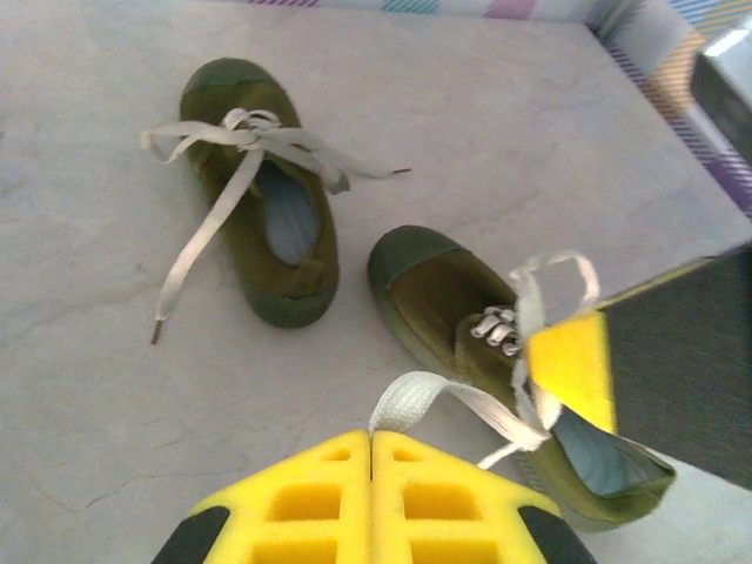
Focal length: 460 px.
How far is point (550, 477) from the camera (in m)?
0.297
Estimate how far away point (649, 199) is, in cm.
55.7
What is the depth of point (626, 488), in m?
0.294
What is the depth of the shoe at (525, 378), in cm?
31.1
